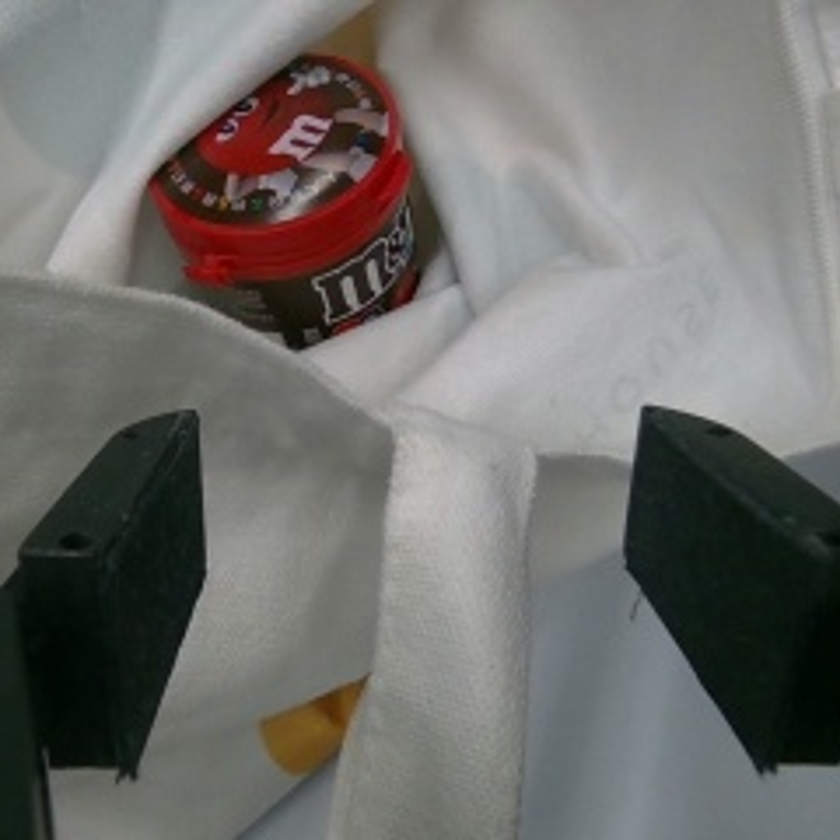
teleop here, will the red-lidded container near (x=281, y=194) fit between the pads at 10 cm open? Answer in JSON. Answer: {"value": true}
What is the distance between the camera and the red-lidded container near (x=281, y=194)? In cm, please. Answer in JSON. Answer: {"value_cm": 17.5}
